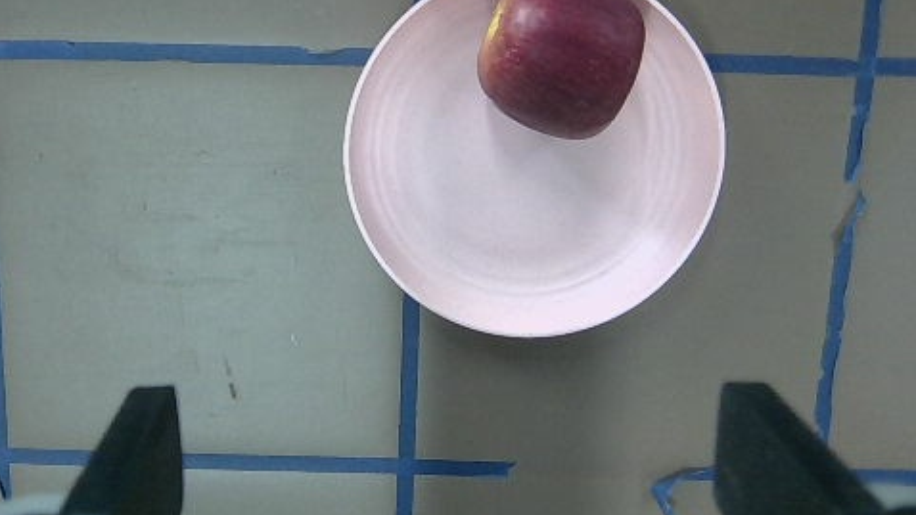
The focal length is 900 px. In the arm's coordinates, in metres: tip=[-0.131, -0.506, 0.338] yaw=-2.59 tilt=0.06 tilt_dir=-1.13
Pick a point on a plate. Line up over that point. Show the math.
Plate: pixel (522, 232)
Going straight down, the gripper lands at: (413, 172)
Offset right in the image ≈ 0.058 m
Offset up in the image ≈ -0.035 m
Image right, in the arm's axes = (cos(yaw), sin(yaw)) = (cos(-2.59), sin(-2.59)) = (-0.852, -0.524)
Image up, in the arm's axes = (-sin(yaw), cos(yaw)) = (0.524, -0.852)
Move = offset right · image right + offset up · image up = 0.058 · (-0.852, -0.524) + (-0.035) · (0.524, -0.852) = (-0.068, -0.001) m
Target = tip + move = (-0.131, -0.506) + (-0.068, -0.001) = (-0.199, -0.507) m
Length of the move = √((-0.068)² + (-0.001)²) = 0.068 m
Already lined up (within 0.02 m)? 0.068 ≥ 0.02, so no
